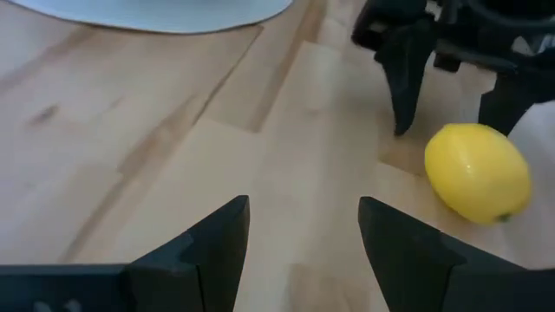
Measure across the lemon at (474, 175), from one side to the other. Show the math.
True size ≈ 5.4 cm
Opposite edges: (444, 202), (511, 143)
Apparent size = √((511 − 444)² + (202 − 143)²) = 89 px
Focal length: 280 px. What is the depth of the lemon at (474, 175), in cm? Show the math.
Depth = focal length × true size ÷ apparent size = 280 × 5.4 ÷ 89 = 17.0 cm
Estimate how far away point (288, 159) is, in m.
0.198
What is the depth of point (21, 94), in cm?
18.7
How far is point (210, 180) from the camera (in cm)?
17.6
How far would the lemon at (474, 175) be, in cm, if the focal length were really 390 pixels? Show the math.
Depth = focal length × true size ÷ apparent size = 390 × 5.4 ÷ 89 = 23.7 cm
